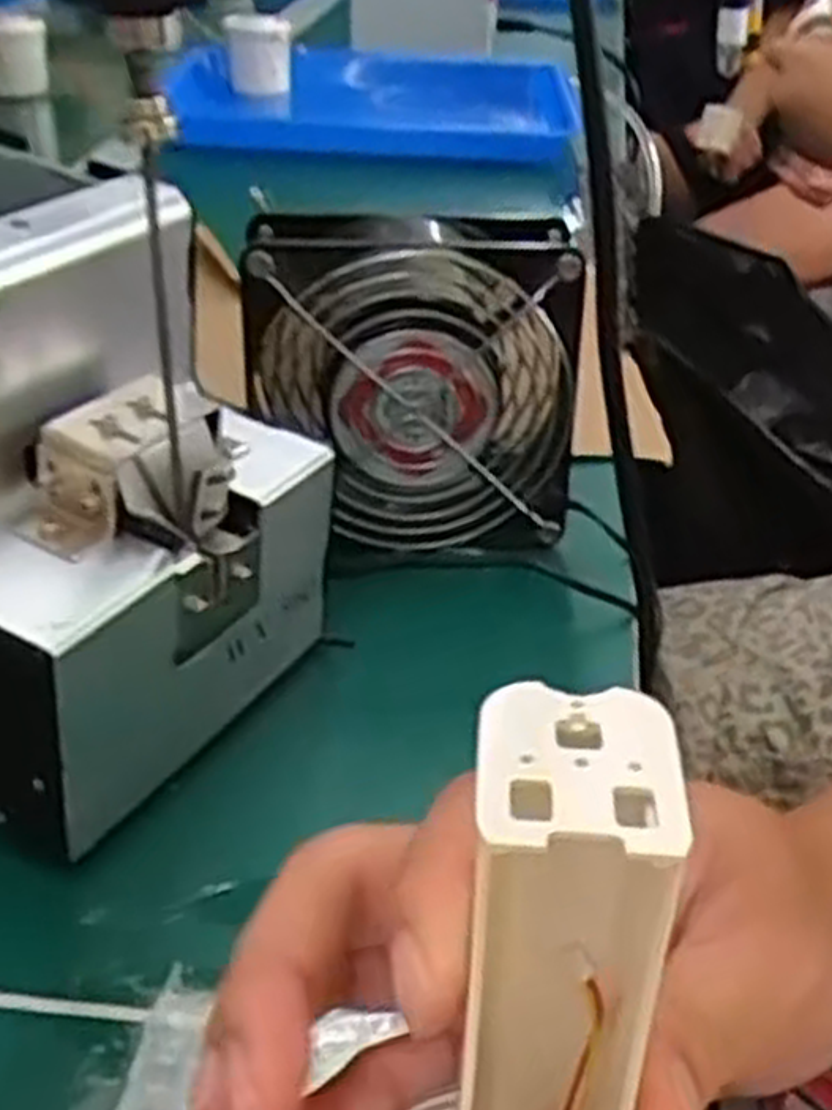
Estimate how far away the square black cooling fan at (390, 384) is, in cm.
47.5
